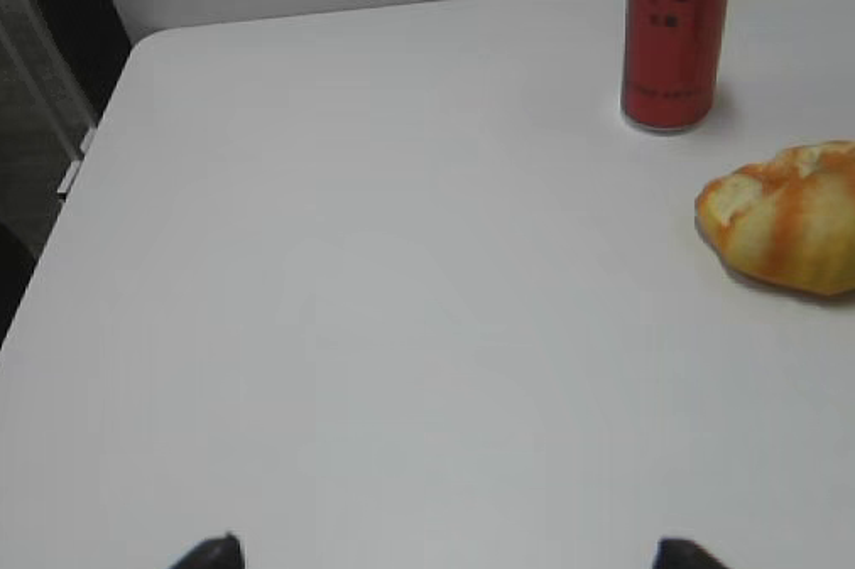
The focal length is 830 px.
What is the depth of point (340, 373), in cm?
42.7
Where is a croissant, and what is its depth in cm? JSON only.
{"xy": [813, 220], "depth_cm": 39.5}
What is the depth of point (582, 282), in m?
0.452
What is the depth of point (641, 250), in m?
0.463
